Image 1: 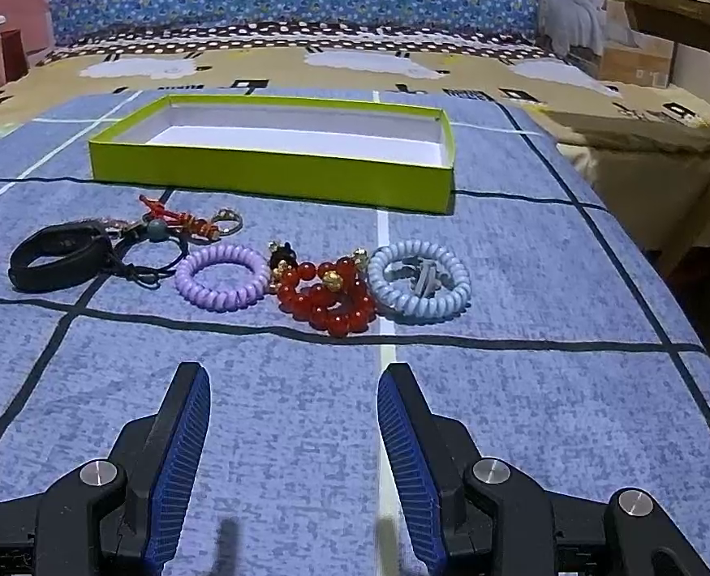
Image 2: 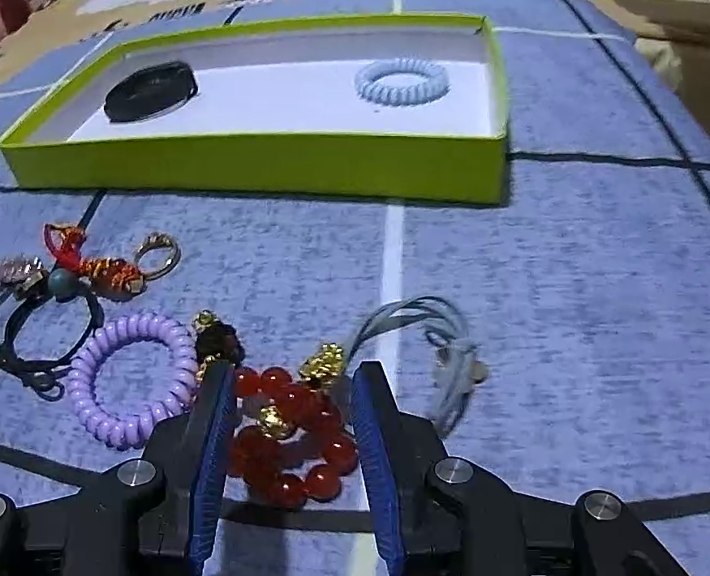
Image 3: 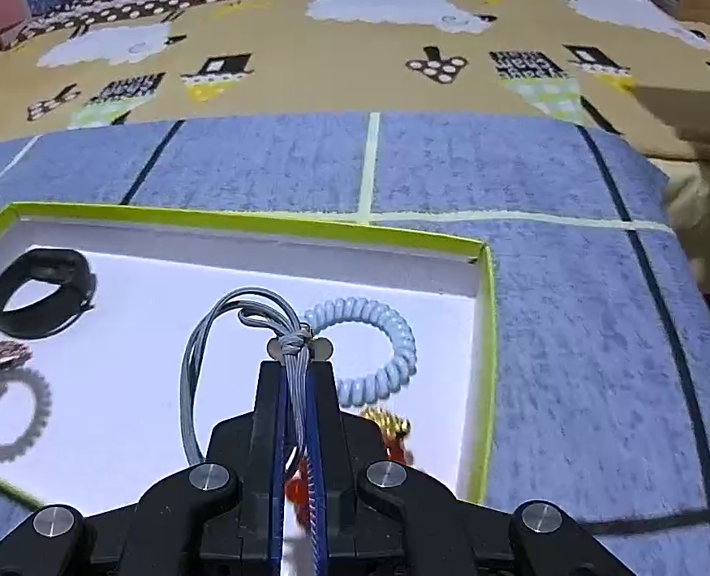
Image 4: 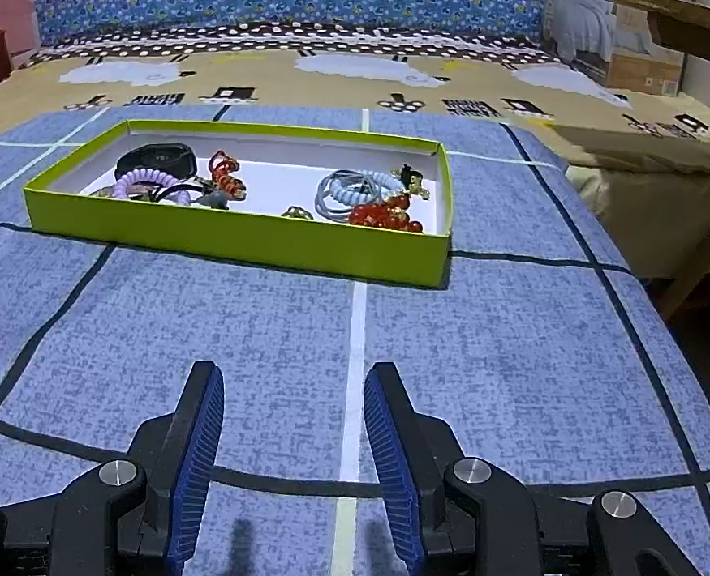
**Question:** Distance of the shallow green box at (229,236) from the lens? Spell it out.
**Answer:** Eleven inches.

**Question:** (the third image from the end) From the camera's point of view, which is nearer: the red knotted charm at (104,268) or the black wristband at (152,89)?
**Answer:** The red knotted charm.

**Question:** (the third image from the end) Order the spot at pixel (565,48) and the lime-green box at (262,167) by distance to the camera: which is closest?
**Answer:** The lime-green box at (262,167).

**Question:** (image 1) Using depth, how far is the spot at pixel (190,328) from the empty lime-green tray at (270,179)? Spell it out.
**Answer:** Six inches.

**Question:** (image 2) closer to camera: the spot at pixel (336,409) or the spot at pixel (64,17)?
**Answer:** The spot at pixel (336,409).

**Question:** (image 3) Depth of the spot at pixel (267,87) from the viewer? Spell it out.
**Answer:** Twenty-three inches.

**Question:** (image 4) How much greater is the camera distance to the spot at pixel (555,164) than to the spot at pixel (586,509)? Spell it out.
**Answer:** Fifteen inches.

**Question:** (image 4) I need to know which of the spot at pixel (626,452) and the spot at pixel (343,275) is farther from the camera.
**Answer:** The spot at pixel (343,275).

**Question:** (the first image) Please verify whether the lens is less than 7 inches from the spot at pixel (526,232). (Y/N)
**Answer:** N.

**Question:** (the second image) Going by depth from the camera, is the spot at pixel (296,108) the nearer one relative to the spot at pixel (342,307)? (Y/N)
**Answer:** N.

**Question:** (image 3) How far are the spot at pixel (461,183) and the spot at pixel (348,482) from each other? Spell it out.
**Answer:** Ten inches.

